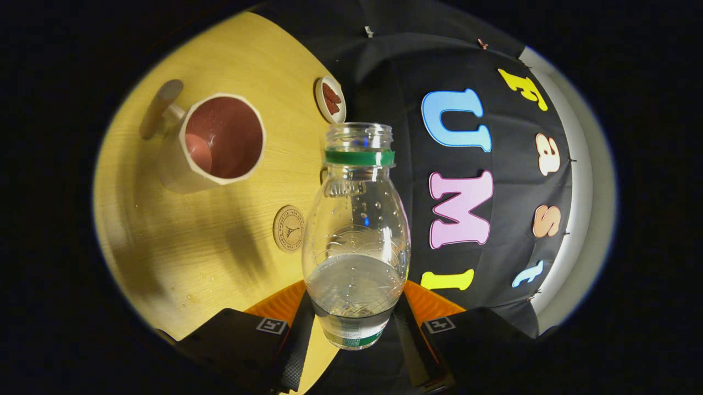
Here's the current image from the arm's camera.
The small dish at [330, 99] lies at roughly 52cm from the camera.
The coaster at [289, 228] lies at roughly 31cm from the camera.
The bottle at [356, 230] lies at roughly 8cm from the camera.
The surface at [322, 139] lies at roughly 50cm from the camera.
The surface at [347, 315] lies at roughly 9cm from the camera.
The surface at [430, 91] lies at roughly 57cm from the camera.
